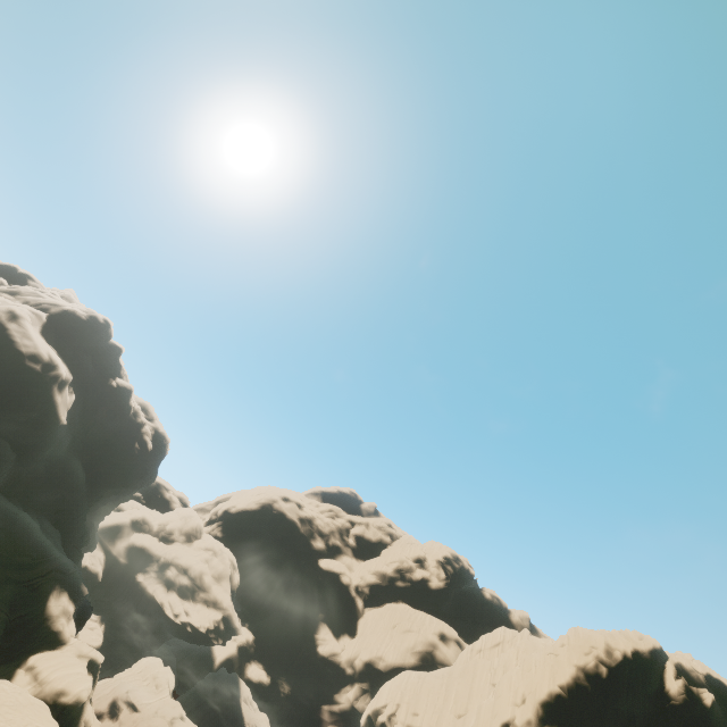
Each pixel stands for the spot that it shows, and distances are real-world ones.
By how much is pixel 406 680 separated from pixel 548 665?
1035 inches

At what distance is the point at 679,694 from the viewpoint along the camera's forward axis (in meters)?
34.7

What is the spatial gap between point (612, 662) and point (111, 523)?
87.9m

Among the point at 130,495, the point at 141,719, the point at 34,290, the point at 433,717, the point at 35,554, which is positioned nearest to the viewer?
the point at 35,554

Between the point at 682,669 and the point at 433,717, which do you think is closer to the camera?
the point at 682,669

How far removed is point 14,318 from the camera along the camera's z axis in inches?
1492

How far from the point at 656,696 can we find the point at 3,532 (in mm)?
64588

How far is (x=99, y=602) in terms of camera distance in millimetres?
66000

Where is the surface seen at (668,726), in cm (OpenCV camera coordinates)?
(2813, 3348, 3353)

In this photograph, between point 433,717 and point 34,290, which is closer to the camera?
point 433,717

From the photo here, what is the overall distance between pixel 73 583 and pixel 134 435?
23834 millimetres

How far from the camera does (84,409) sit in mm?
50531

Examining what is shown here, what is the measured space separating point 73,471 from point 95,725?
26.1 metres

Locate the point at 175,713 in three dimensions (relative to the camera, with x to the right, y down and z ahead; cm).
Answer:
(-2436, 4540, 4709)

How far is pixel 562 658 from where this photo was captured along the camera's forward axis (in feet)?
128

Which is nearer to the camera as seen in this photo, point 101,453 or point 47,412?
point 47,412

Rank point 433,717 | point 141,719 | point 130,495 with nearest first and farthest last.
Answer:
point 141,719
point 433,717
point 130,495

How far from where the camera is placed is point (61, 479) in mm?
45062

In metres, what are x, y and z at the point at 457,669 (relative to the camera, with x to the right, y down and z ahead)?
(14.57, 47.61, 56.53)

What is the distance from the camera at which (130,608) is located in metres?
67.8

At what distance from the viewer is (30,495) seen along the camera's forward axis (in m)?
42.2

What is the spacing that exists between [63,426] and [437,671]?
6540 cm

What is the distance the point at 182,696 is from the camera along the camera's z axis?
2544 inches
